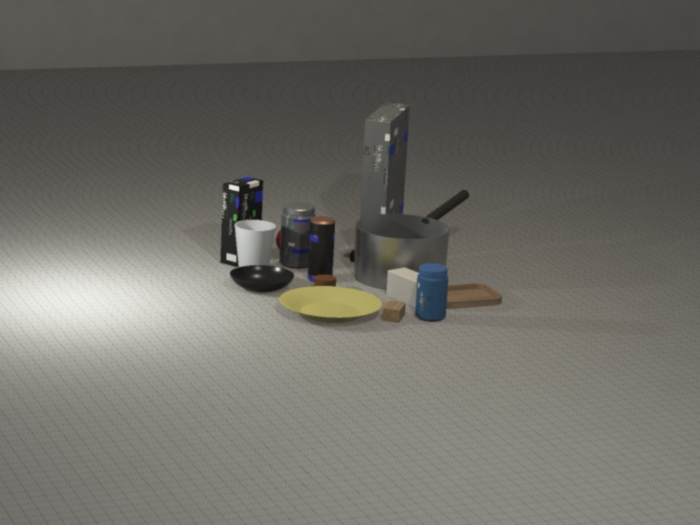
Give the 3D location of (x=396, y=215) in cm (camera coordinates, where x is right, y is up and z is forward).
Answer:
(10.1, 10.1, 448.7)

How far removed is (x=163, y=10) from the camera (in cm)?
647.8

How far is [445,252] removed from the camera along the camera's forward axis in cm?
437.7

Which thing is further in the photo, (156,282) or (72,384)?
(156,282)

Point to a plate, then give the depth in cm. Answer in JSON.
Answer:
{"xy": [330, 303], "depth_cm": 421.7}

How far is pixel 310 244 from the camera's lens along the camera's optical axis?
14.268 feet

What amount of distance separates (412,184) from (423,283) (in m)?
1.122

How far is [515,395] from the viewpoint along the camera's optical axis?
3757mm

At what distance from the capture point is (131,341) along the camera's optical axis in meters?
3.934

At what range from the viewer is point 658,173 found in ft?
17.927

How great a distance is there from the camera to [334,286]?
425.8 cm

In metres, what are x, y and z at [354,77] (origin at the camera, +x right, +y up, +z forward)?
(0.015, 0.580, 6.498)

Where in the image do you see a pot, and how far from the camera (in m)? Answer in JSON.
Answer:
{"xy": [401, 242], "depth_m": 4.300}

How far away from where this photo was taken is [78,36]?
6394 mm

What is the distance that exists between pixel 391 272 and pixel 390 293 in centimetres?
4.5

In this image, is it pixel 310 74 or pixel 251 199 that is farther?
pixel 310 74

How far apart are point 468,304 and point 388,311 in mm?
206

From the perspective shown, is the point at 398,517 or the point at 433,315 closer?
the point at 398,517

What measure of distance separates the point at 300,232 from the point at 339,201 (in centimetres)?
60.3
